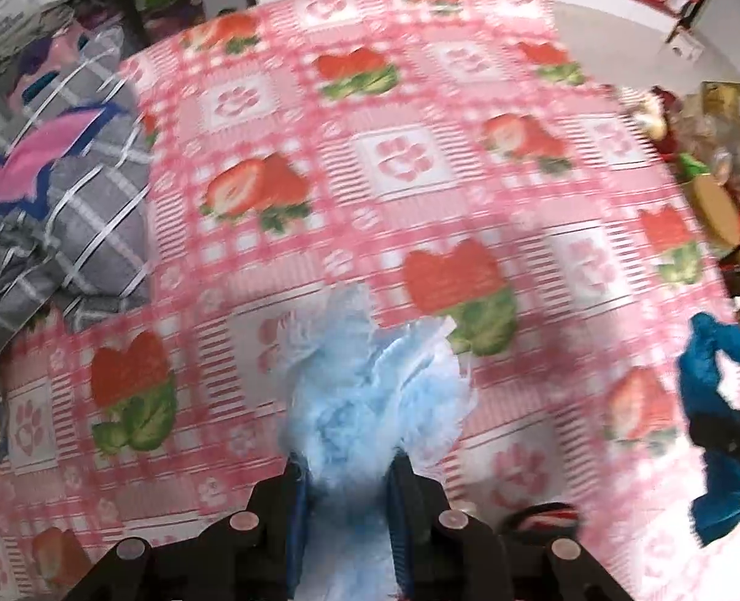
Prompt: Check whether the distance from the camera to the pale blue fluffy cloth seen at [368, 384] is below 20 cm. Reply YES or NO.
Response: YES.

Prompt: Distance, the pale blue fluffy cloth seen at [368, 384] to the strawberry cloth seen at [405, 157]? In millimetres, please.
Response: Roughly 243 mm.

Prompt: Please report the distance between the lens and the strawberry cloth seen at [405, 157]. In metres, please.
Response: Roughly 0.296 m.

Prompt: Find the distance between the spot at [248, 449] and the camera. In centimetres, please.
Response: Roughly 21.7 cm.

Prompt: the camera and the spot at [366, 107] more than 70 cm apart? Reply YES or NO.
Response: NO.

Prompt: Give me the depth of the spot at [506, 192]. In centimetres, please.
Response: Roughly 28.8 cm.

